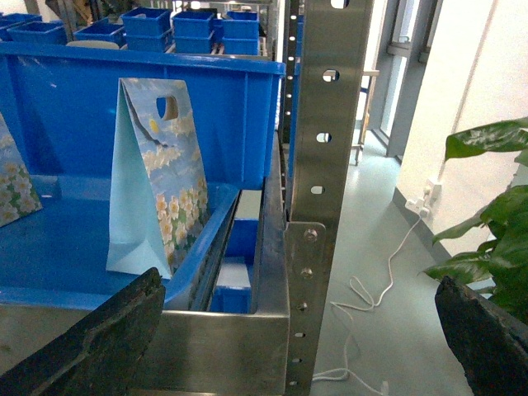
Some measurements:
1. How close are the fingertips to the flower gift bag at (158, 194), distance-wise? Use a full sentence.
The Euclidean distance from the gripper fingertips to the flower gift bag at (158, 194) is 0.178 metres.
